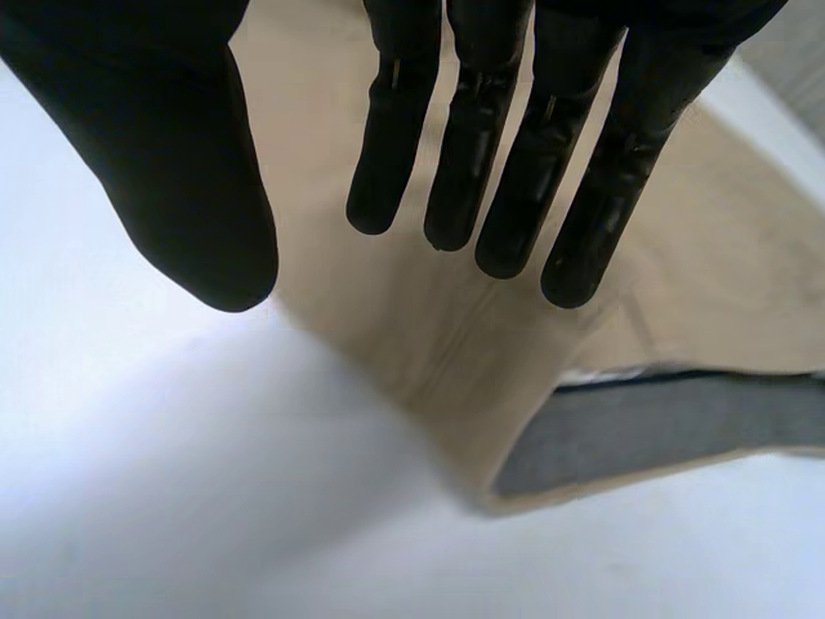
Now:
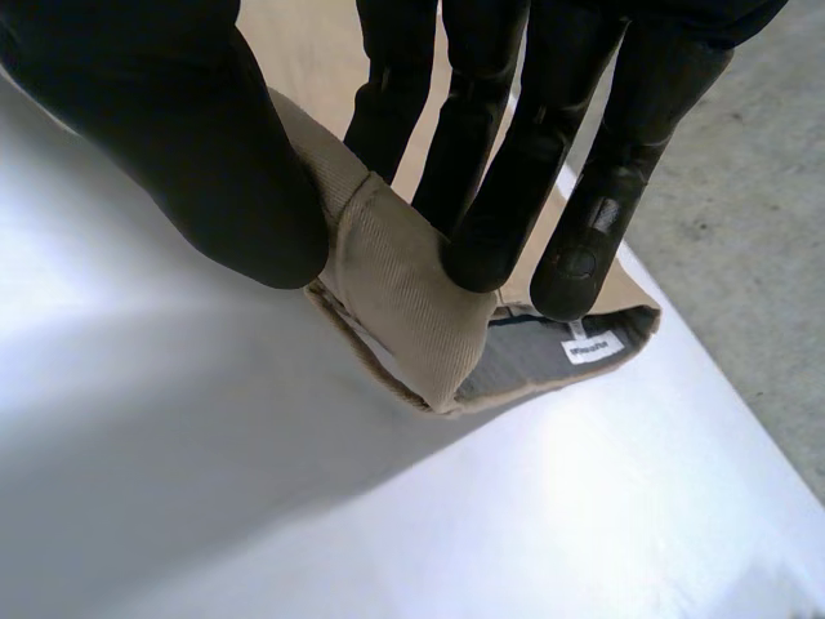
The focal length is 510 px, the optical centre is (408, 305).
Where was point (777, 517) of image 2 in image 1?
out of view
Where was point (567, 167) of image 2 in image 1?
[810, 136]
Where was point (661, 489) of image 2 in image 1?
out of view
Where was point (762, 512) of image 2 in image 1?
out of view
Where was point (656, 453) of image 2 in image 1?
out of view
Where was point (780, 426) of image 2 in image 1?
out of view
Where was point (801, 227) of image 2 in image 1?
out of view
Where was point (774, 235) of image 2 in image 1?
out of view
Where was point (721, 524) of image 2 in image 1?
out of view
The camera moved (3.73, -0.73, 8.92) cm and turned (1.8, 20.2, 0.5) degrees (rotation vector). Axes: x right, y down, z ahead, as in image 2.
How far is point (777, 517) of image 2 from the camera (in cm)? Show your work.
Same point in image 1: out of view, so can't triangulate
Depth ≈ 42.9 cm
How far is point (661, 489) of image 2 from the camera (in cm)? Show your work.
Same point in image 1: out of view, so can't triangulate
Depth ≈ 32.4 cm
